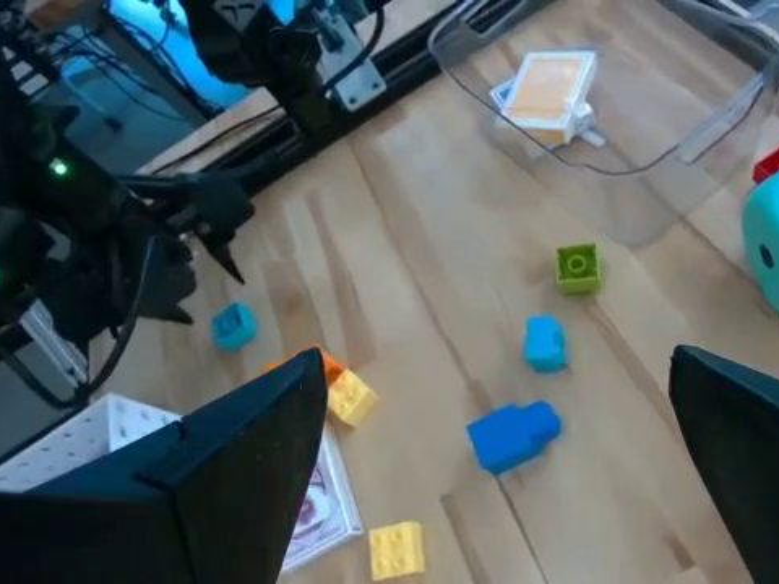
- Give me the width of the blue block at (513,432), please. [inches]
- 1.5 in
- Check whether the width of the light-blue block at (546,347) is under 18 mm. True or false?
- false
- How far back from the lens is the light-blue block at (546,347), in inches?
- 14.6 in
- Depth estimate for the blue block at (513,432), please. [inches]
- 13.8 in
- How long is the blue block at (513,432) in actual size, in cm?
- 6.0 cm
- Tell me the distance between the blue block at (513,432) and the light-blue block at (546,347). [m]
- 0.062 m
